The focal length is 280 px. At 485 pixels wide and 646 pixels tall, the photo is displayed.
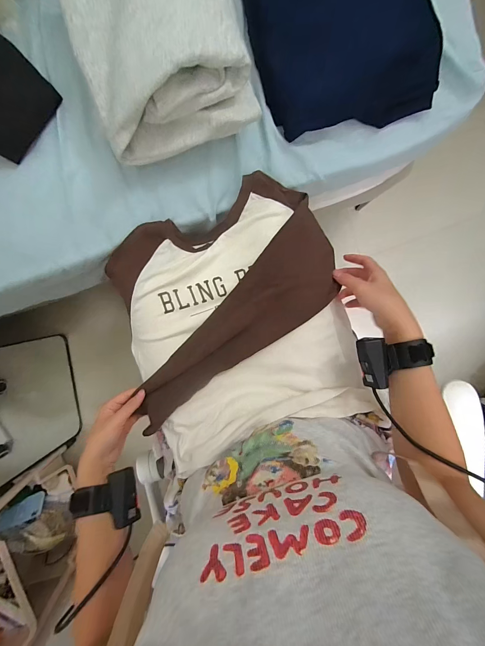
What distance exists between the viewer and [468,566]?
0.18 m

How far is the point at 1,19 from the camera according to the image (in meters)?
0.39

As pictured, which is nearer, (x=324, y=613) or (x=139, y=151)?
(x=324, y=613)

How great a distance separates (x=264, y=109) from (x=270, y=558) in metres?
0.54

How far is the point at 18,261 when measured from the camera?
447 millimetres

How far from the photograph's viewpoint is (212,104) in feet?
1.19

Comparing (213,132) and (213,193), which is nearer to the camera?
(213,132)

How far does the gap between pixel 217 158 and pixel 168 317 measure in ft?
0.85

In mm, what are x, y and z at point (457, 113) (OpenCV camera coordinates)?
(349, -340, 464)

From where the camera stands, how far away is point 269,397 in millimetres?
445

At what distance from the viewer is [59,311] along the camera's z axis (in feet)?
2.90

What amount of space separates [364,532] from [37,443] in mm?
1586

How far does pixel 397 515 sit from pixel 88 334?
101.6cm

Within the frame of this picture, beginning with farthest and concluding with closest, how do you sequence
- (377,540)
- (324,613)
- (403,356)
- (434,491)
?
(403,356) > (434,491) > (377,540) > (324,613)

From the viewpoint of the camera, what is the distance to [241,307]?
0.43 metres

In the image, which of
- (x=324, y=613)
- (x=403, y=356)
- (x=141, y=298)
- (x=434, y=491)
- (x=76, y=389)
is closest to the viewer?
(x=324, y=613)

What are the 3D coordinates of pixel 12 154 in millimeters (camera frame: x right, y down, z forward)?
(-338, -248, 403)

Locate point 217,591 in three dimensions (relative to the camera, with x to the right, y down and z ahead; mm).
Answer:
(-18, 193, 197)

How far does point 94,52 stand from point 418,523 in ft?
1.91

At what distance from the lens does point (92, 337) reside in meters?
0.98

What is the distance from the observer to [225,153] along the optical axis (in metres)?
0.43

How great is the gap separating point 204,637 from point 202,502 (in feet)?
0.59
